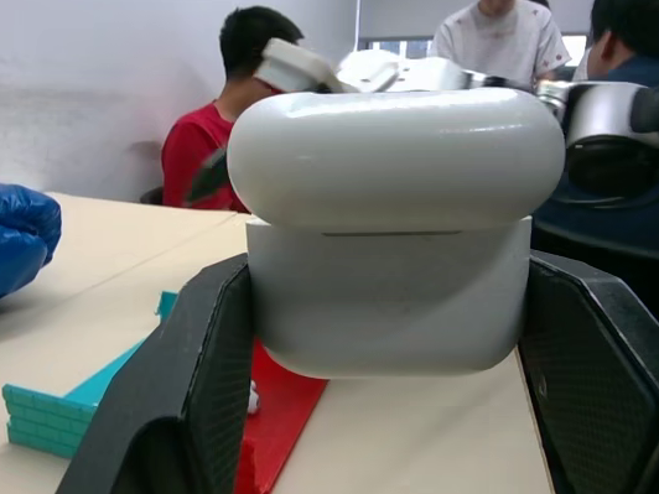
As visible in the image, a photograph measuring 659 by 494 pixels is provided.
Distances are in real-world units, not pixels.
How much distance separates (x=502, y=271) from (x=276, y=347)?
0.04m

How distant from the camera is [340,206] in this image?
7.6 cm

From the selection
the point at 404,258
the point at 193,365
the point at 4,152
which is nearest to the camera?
the point at 193,365

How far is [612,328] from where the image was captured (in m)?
0.07

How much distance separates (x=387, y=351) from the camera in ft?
0.29

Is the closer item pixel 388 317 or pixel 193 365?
pixel 193 365

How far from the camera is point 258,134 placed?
0.08m

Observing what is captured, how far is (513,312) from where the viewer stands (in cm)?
8.6

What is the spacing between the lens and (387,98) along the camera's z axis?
7.7 cm

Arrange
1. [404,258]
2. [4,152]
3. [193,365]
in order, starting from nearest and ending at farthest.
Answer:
1. [193,365]
2. [404,258]
3. [4,152]

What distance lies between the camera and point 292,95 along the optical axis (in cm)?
8.1

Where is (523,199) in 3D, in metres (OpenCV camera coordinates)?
(0.030, -0.007, 0.075)

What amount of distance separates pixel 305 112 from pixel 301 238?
0.071 feet

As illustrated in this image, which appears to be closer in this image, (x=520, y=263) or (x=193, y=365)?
(x=193, y=365)

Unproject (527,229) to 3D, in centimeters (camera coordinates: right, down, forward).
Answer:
(3.4, -0.3, 8.5)

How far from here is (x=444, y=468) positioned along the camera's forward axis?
0.886 feet

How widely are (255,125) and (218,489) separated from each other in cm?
5.3

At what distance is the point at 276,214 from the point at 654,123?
1.175ft

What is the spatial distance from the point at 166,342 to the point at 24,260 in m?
0.40

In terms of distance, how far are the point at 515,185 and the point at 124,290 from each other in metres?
0.48

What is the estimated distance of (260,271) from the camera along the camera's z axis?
89mm

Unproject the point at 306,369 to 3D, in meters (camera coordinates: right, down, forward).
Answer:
(-0.004, 0.023, 0.092)

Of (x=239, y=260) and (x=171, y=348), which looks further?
(x=239, y=260)
